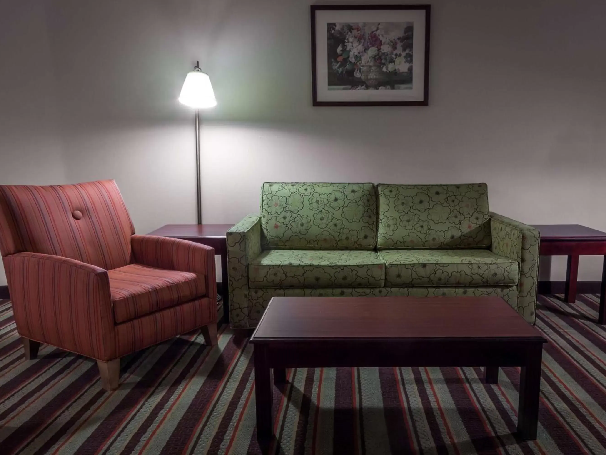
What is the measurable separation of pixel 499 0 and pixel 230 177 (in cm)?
221

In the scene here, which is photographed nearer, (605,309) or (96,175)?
(605,309)

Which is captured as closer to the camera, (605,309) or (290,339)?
(290,339)

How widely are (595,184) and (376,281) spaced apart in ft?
6.24

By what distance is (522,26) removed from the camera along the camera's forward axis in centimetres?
322

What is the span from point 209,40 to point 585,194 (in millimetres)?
2869

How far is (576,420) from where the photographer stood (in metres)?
1.79

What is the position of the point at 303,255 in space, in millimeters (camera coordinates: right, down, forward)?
(1, 169, 2856)

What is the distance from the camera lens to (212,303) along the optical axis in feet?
8.28

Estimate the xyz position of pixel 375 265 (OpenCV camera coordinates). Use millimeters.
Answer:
(405, 211, 2642)

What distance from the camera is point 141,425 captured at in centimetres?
179

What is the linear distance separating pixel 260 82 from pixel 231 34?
372 millimetres

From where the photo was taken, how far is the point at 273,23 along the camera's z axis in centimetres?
328

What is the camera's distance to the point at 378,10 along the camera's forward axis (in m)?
3.23

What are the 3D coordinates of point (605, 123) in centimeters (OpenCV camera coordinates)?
(211, -72, 329)

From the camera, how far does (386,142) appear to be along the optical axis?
3389mm

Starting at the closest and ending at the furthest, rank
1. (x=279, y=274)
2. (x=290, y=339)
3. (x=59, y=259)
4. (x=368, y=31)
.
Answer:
(x=290, y=339), (x=59, y=259), (x=279, y=274), (x=368, y=31)

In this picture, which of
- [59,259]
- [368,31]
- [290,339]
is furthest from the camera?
[368,31]

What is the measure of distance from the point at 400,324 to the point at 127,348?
1.23 meters

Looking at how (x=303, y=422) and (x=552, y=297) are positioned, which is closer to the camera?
(x=303, y=422)

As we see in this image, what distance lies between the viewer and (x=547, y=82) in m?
3.27

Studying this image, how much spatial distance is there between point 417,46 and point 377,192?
1.05 meters

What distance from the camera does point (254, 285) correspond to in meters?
2.67
